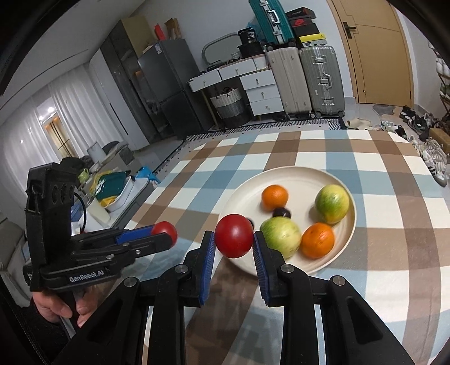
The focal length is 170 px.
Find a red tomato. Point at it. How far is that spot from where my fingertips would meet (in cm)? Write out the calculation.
Where the fingertips would meet: pixel (234, 242), depth: about 12.9 cm
Red tomato: pixel (233, 235), depth: about 11.5 cm
Ahead = object depth - fingertip depth = 11.5 - 12.9 = -1.4 cm
Right of the fingertips: about -0.1 cm
Down from the fingertips: about -0.9 cm
Total distance = sqrt(ahead^2 + right^2 + down^2) = sqrt((-1.4)^2 + (-0.1)^2 + (-0.9)^2) = 1.7 cm
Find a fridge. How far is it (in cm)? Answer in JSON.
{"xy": [168, 65], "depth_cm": 152.7}
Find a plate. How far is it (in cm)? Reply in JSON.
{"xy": [302, 183], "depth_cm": 27.5}
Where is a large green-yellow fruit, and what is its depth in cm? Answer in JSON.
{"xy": [332, 199], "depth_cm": 18.6}
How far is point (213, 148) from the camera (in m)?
0.534
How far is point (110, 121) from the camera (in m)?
2.656
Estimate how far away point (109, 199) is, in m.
0.667
